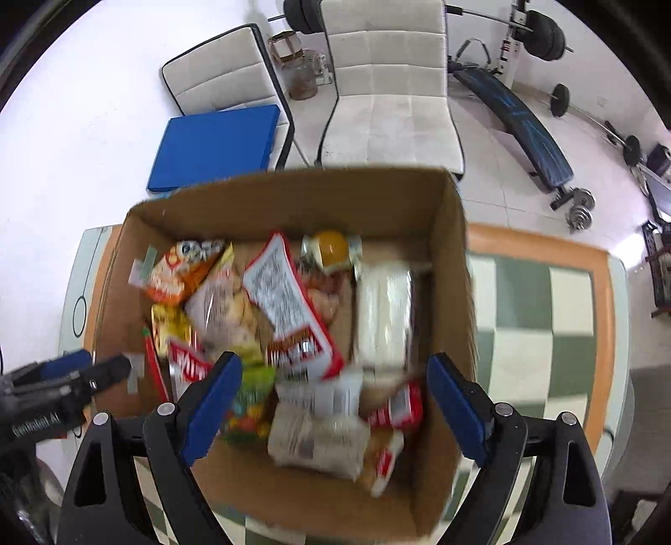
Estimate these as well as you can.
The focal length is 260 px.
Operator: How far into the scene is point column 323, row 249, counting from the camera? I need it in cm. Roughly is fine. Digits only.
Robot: 23
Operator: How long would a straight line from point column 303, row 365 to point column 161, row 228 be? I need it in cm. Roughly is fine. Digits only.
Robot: 25
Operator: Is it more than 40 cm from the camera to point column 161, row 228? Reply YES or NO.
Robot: NO
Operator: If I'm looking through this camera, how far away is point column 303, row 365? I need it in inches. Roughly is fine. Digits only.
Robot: 9
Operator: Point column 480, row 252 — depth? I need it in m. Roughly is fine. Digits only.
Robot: 0.26
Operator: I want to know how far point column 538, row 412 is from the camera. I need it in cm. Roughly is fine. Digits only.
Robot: 20
